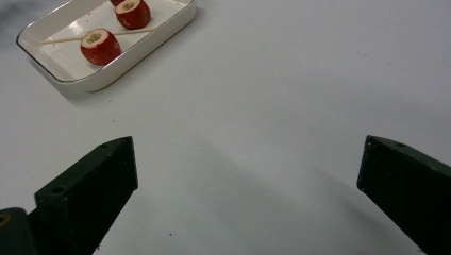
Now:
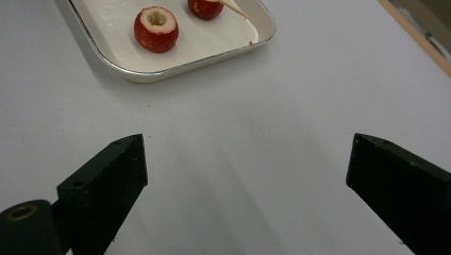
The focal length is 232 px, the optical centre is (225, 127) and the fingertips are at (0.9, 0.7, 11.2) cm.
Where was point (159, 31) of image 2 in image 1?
[95, 44]
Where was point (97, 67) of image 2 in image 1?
[65, 92]
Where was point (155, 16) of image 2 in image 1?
[93, 37]
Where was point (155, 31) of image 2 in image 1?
[93, 45]
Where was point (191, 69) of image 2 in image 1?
[139, 60]
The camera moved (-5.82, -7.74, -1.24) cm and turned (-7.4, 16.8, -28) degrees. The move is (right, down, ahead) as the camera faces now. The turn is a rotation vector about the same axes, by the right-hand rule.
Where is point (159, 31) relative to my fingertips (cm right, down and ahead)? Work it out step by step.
In image 1: (95, 44)
Lens distortion: small
Without the rotation = (95, 44) rotated by (7.4, -16.8, 28) degrees = (58, -103)
Shift in y = -103 - 31 = -134 px
Pixels from centre = -103 - 127 = -230 px
Depth = (focal length × move down - pixels from centre × move ahead) / shift = (232 × (-7.74) - (-230) × (-1.24)) / (-134) = (-1795.68 - 285.2) / (-134) = -2080.88 / (-134) = 15.5 cm
Right of the camera = (x - centre x) × depth / focal length = (159 - 225) × 15.5 / 232 = -4.4 cm
Down from the camera = (y - centre y) × depth / focal length = (31 - 127) × 15.5 / 232 = -6.4 cm
From the fingertips = (right, down, depth) - fingertips = (-4.4, -6.4, 15.5) - (0.9, 0.7, 11.2) = (-5.3, -7.1, 4.3) cm
Is that point where the fingertips would close? no
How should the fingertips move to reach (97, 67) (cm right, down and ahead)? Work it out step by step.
In image 1: (65, 92)
Lens distortion: small
Without the rotation = (65, 92) rotated by (7.4, -16.8, 28) degrees = (-15, -73)
Shift in y = -73 - 67 = -140 px
Pixels from centre = -73 - 127 = -200 px
Depth = (focal length × move down - pixels from centre × move ahead) / shift = (232 × (-7.74) - (-200) × (-1.24)) / (-140) = (-1795.68 - 248) / (-140) = -2043.68 / (-140) = 14.6 cm
Right of the camera = (x - centre x) × depth / focal length = (97 - 225) × 14.6 / 232 = -8.1 cm
Down from the camera = (y - centre y) × depth / focal length = (67 - 127) × 14.6 / 232 = -3.8 cm
From the fingertips = (right, down, depth) - fingertips = (-8.1, -3.8, 14.6) - (0.9, 0.7, 11.2) = (-9.0, -4.5, 3.4) cm
Is that point where the fingertips would close? no
